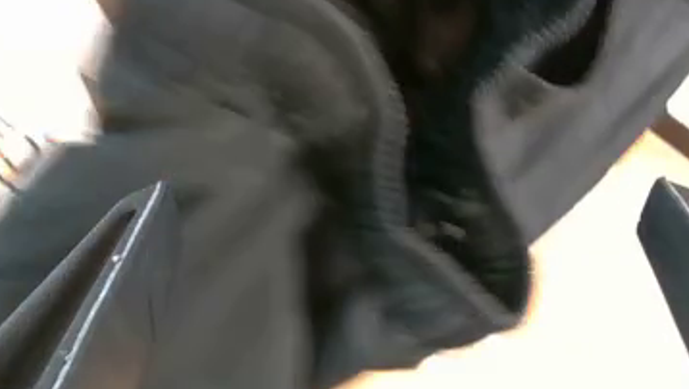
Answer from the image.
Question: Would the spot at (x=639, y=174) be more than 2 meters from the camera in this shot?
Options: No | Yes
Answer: No

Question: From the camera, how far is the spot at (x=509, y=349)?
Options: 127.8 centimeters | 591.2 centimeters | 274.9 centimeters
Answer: 127.8 centimeters

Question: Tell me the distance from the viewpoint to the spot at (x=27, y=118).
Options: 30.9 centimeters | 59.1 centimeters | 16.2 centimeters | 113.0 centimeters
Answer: 59.1 centimeters

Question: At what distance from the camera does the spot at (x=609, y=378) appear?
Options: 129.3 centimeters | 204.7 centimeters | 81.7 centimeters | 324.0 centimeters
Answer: 129.3 centimeters

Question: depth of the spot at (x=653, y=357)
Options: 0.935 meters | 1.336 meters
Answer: 1.336 meters

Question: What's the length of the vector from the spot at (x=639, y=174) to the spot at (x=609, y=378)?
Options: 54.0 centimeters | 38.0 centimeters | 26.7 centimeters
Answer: 54.0 centimeters

